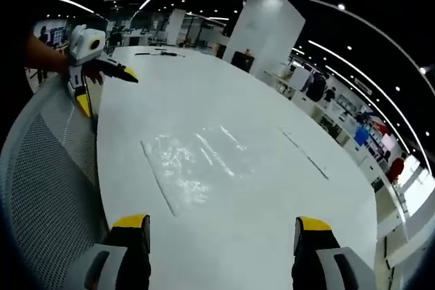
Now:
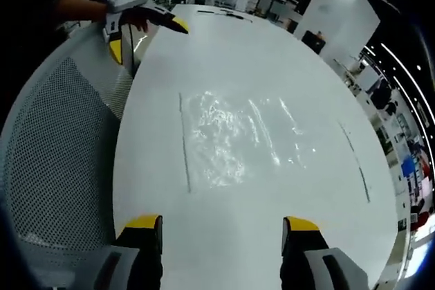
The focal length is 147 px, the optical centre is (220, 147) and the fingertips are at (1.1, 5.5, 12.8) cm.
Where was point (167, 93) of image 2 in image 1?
[129, 142]
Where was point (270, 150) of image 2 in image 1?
[224, 168]
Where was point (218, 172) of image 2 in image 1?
[191, 196]
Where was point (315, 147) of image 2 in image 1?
[262, 155]
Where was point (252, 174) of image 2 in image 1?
[216, 191]
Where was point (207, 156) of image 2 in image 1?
[178, 186]
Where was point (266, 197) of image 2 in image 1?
[234, 204]
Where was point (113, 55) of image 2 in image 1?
[82, 109]
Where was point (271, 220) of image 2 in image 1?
[245, 224]
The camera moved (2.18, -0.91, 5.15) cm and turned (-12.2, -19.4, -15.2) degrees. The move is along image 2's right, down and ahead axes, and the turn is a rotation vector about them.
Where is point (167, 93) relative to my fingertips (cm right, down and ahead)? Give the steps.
In image 1: (129, 142)
Lens distortion: too large to triangulate
Depth by eye ~ 24.1 cm
Right of the camera ~ -9.8 cm
Down from the camera ~ -9.8 cm
From the fingertips = (right, down, depth) - fingertips = (-9.8, -9.8, 24.1) - (1.1, 5.5, 12.8) = (-10.9, -15.3, 11.3) cm
Between the fingers? no
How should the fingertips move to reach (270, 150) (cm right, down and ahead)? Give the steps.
In image 1: (224, 168)
Lens distortion: small
Without the rotation = (224, 168) rotated by (12.2, 19.4, 15.2) degrees = (274, 144)
Shift in y = 144 - 150 = -6 px, too small to triangulate
Depth by eye ~ 23.5 cm
Right of the camera ~ 8.2 cm
Down from the camera ~ 0.5 cm
From the fingertips = (right, down, depth) - fingertips = (8.2, 0.5, 23.5) - (1.1, 5.5, 12.8) = (7.1, -5.0, 10.7) cm
Between the fingers? no
